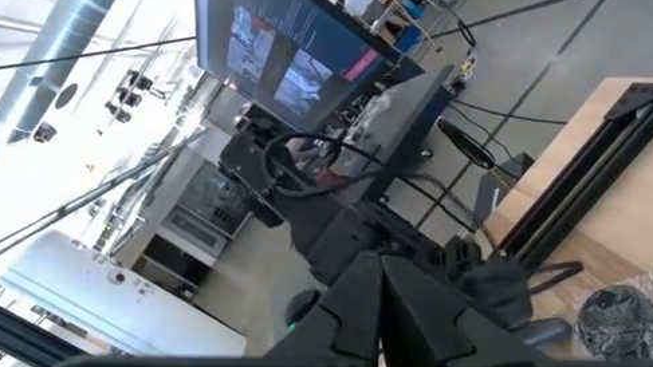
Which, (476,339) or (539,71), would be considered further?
(539,71)

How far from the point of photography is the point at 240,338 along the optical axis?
421.2 centimetres

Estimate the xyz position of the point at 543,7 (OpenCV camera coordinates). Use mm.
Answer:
(1697, -1376, 3363)

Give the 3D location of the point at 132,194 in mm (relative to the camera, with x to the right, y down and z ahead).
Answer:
(-1943, 116, 4396)

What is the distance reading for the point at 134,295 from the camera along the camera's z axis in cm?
384.3

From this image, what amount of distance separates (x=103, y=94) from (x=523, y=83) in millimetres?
3519

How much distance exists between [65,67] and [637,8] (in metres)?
3.777

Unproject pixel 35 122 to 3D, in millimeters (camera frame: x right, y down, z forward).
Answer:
(-2233, -468, 3391)

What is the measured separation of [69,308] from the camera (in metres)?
3.624

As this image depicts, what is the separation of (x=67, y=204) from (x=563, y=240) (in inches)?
171.25

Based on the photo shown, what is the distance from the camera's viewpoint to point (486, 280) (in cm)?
39.9

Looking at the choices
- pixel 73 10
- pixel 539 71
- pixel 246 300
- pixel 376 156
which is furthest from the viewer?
pixel 246 300

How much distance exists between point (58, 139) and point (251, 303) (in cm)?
233.2

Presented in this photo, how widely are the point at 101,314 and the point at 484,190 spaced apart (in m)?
3.331

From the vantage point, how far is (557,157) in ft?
2.207

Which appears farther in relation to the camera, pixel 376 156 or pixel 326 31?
pixel 376 156

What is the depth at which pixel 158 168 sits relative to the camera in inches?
177.99

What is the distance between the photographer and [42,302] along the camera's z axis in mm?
3616

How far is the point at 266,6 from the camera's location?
0.865 metres

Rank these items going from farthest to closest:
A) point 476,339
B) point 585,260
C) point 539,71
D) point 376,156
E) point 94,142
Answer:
1. point 94,142
2. point 539,71
3. point 376,156
4. point 585,260
5. point 476,339

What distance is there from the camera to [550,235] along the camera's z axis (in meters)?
0.559

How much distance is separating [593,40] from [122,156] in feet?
13.165

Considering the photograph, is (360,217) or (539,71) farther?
(539,71)
